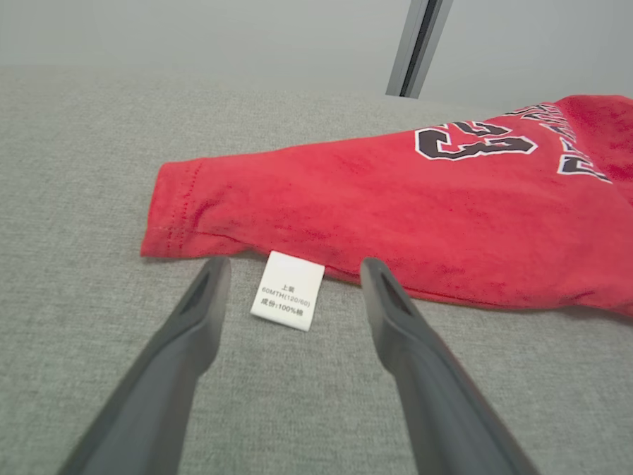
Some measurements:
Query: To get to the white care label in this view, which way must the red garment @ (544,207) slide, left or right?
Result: left
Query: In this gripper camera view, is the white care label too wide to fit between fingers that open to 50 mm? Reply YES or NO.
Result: NO
